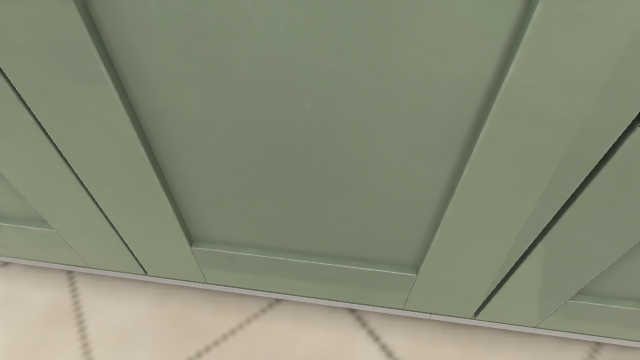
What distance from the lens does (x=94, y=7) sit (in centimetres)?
16.5

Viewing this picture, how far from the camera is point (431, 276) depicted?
0.929ft

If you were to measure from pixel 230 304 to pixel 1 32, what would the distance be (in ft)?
1.386

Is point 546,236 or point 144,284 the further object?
point 144,284

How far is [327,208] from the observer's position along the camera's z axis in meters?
0.250

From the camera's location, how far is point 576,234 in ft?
0.728

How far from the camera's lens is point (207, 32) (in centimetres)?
16.6

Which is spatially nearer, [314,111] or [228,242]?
[314,111]

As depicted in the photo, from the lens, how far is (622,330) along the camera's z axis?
0.304 metres

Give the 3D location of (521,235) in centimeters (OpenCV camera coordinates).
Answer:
(14.8, 4.1, 23.0)

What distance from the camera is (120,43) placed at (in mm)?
177

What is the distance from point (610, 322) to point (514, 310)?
8.7 cm

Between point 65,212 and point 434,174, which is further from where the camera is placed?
point 65,212

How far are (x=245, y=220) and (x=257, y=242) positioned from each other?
3.2cm

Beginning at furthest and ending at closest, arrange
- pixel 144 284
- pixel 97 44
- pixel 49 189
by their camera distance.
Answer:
pixel 144 284
pixel 49 189
pixel 97 44

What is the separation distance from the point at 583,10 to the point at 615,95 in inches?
1.97

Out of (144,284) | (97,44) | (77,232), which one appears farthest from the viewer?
(144,284)

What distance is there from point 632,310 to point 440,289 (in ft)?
0.542

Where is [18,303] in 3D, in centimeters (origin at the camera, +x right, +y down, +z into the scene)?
(-46.9, 19.2, 48.7)

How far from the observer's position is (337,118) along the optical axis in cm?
19.2

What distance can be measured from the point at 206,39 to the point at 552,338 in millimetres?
584

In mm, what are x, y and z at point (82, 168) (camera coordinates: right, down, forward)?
(-185, -9, 244)

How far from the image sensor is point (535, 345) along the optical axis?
1.485 feet
